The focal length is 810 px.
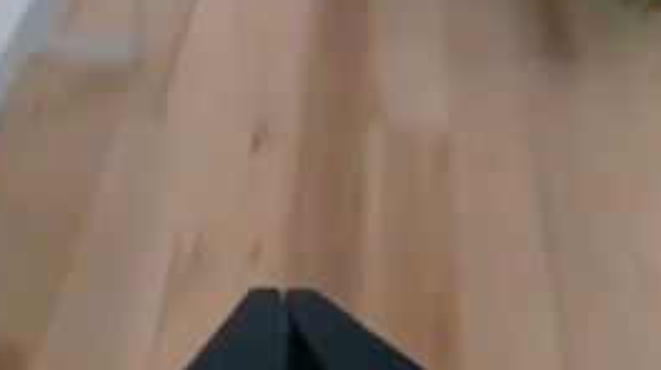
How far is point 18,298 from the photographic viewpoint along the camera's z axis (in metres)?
0.34

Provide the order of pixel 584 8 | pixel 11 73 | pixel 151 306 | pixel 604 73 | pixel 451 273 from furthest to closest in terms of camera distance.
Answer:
pixel 584 8 → pixel 604 73 → pixel 451 273 → pixel 151 306 → pixel 11 73

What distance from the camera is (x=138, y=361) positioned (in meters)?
0.34

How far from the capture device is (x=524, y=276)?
0.41 meters

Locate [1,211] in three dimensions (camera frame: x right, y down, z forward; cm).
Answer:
(-16.0, 1.3, 37.6)

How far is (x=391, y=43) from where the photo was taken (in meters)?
0.53

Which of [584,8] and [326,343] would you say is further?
[584,8]

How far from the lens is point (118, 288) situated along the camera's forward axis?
359 millimetres

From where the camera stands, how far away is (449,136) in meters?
0.47

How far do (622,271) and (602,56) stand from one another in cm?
18.8

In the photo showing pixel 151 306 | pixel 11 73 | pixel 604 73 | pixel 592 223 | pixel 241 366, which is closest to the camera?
pixel 241 366

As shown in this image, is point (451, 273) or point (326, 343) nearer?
point (326, 343)

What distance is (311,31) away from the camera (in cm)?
52.4

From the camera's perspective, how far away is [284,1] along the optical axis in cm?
54.2

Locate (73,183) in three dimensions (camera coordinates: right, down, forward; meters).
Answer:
(-0.130, -0.001, 0.398)

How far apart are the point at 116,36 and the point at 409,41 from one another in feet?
0.61

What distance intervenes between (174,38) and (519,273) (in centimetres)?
24.6

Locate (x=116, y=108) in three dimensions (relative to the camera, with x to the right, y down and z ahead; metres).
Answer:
(-0.120, -0.043, 0.441)

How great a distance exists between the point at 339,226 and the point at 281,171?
1.79 inches

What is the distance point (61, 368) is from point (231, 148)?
158mm

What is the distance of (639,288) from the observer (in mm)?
417

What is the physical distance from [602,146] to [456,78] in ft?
0.30
